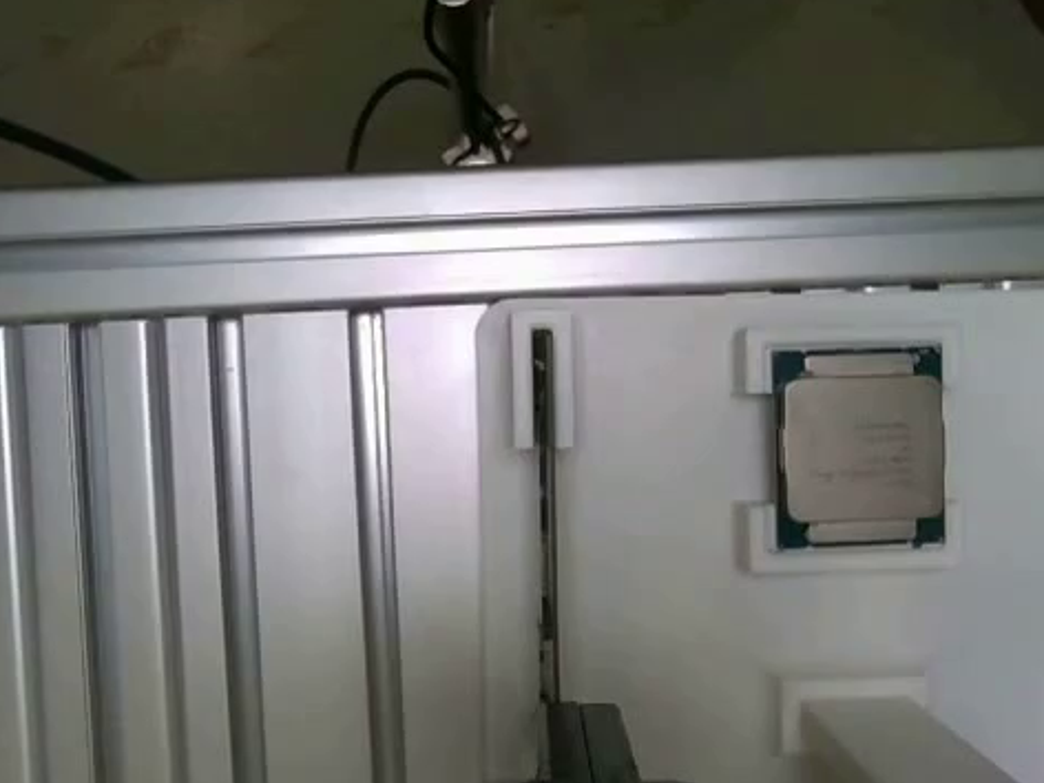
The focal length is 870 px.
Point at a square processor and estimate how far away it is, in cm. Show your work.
Location: (859, 410)
Endpoints: (857, 347), (862, 544)
Size in the image = √((862 - 857)² + (544 - 347)²) = 197 px
Physical size ≈ 5.2 cm
Distance from the camera = focal length · physical size / size in the image = 870 · 5.2 / 197 = 23.0 cm
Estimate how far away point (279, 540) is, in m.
0.246
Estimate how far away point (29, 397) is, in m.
0.244
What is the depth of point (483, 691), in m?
0.243
